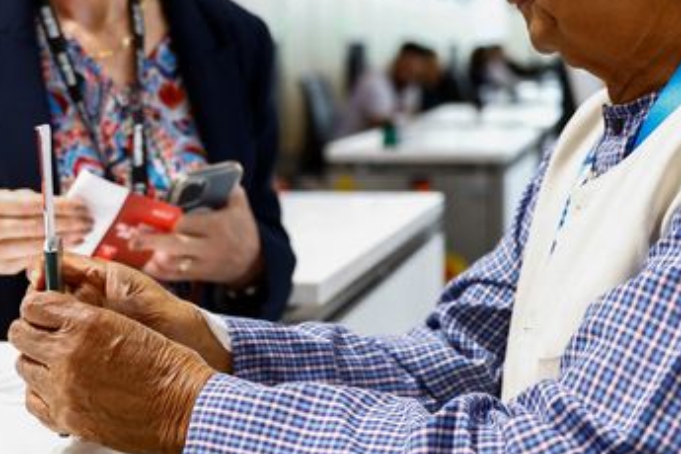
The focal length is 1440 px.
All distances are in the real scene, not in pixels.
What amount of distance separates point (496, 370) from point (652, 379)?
0.57 metres

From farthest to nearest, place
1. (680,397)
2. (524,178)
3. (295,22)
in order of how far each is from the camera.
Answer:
(295,22) > (524,178) > (680,397)

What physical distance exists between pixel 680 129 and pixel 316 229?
1.85 meters

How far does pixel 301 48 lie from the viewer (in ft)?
31.5

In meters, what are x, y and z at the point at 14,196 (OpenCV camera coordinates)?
(-0.38, -0.04, 1.69)

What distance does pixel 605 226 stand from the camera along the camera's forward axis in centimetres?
113

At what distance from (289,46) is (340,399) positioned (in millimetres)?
8343

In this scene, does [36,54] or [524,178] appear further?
[524,178]

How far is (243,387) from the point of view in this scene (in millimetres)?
1098

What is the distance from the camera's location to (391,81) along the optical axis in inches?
411

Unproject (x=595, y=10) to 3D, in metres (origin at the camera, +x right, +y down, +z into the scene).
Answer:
(0.22, -0.18, 1.22)

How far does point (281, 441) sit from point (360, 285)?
1567mm

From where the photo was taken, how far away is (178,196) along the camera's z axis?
5.86ft

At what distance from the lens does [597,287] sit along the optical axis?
110 centimetres

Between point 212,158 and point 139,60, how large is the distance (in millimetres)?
175

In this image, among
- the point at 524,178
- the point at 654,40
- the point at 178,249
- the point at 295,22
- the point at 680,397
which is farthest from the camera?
the point at 295,22

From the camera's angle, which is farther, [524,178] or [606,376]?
[524,178]

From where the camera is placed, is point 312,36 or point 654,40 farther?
point 312,36

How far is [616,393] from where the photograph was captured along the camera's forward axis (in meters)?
0.98

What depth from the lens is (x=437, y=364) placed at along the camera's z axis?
59.9 inches

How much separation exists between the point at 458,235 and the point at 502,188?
10.7 inches

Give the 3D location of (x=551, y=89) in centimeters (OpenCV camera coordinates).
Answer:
(185, -120, 1262)

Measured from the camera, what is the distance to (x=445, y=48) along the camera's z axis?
13199 mm
